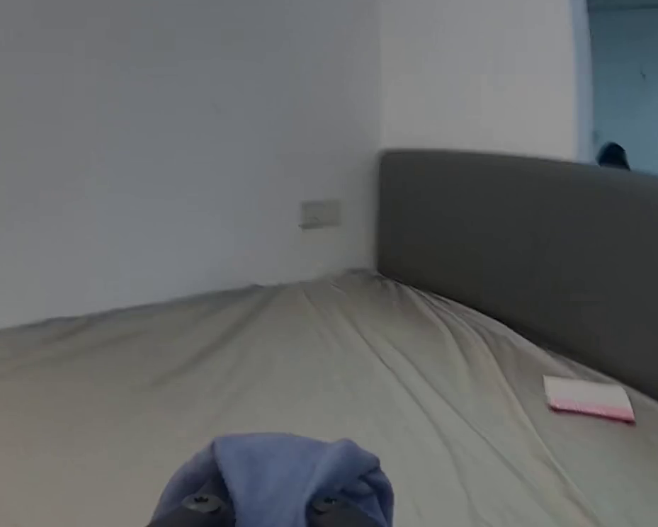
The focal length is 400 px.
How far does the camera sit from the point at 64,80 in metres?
0.963

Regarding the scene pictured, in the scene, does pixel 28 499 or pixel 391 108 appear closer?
pixel 28 499

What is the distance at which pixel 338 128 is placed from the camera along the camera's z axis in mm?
1500

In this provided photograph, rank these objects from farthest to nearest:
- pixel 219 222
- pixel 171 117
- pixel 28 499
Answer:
1. pixel 219 222
2. pixel 171 117
3. pixel 28 499

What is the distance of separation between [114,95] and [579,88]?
1.324 m

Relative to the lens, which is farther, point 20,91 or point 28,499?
point 20,91

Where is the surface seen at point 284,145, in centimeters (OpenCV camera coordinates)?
(-15.1, -42.4, 140.0)

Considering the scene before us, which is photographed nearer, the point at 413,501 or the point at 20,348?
the point at 413,501

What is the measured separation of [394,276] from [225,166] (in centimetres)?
75.7

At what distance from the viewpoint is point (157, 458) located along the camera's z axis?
0.567m

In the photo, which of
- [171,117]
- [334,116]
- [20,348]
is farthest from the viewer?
[334,116]

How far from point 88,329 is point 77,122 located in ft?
2.083

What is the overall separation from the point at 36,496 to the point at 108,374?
386 mm

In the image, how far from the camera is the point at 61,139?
100.1 centimetres

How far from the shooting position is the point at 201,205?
4.239ft

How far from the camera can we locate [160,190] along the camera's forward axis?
120.7 centimetres

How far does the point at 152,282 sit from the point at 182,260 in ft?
0.414

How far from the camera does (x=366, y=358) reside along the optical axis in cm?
92.6

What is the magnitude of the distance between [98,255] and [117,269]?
0.080 m

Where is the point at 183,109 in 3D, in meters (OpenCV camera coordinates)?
(-0.451, -0.508, 1.188)

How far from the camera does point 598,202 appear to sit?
0.841m

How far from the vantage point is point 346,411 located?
72.6 centimetres

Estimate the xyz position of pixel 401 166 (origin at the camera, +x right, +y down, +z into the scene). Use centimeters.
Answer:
(26.9, -35.7, 145.1)
